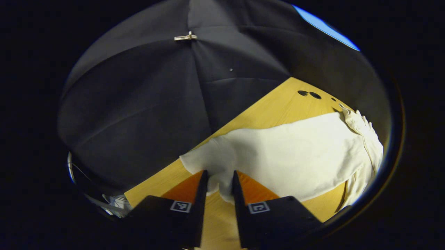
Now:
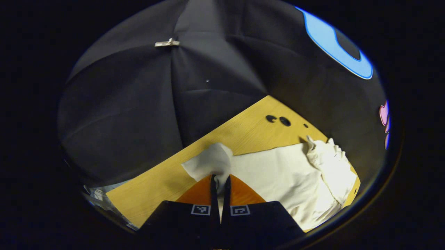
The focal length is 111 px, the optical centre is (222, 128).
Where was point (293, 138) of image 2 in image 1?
[329, 108]
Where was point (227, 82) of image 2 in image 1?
[251, 68]
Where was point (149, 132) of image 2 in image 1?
[177, 127]
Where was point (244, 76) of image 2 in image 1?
[266, 62]
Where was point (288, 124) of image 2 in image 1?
[319, 97]
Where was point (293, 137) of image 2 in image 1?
[328, 107]
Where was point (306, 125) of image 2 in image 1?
[333, 99]
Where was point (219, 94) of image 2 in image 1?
[246, 81]
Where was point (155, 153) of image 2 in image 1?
[184, 151]
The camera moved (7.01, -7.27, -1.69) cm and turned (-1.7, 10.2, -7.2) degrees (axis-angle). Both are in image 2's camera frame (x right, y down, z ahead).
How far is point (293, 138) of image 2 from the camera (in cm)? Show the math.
Match in image 1: (329, 108)
Lens distortion: too large to triangulate
Depth by eye ≈ 31.7 cm
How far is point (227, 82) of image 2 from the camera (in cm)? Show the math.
Match in image 1: (251, 68)
Lens distortion: too large to triangulate
Depth by eye ≈ 45.8 cm
